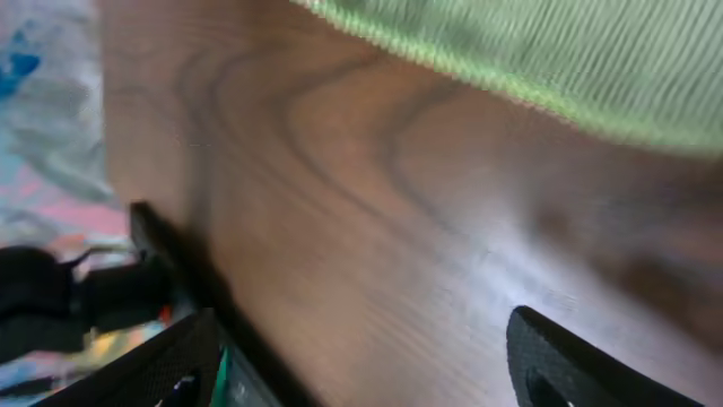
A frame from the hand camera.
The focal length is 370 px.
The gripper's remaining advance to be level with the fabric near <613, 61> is 1.4 inches.
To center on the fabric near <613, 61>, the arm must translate right.
